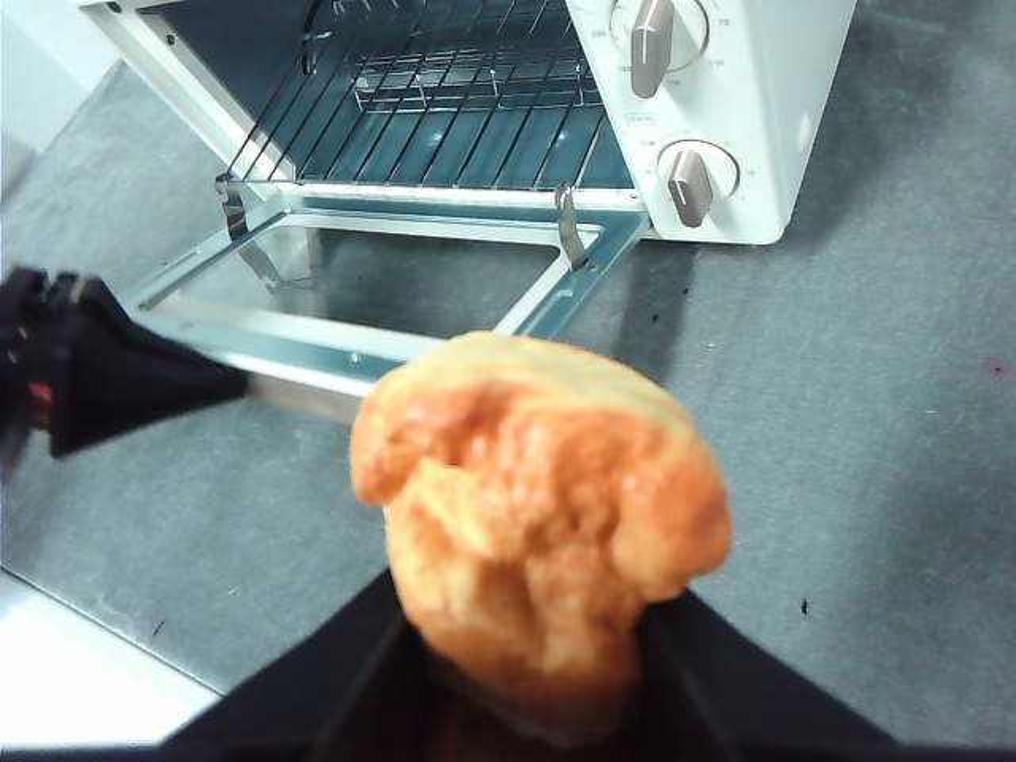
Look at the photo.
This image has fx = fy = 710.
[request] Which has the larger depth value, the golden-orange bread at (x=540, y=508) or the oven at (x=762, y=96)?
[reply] The oven, I'd say.
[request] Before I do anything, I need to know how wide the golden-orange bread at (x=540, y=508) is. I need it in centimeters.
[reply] That'd be about 4.3 centimeters.
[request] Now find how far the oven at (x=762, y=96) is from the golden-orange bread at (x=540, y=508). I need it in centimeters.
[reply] They're about 24.9 centimeters apart.
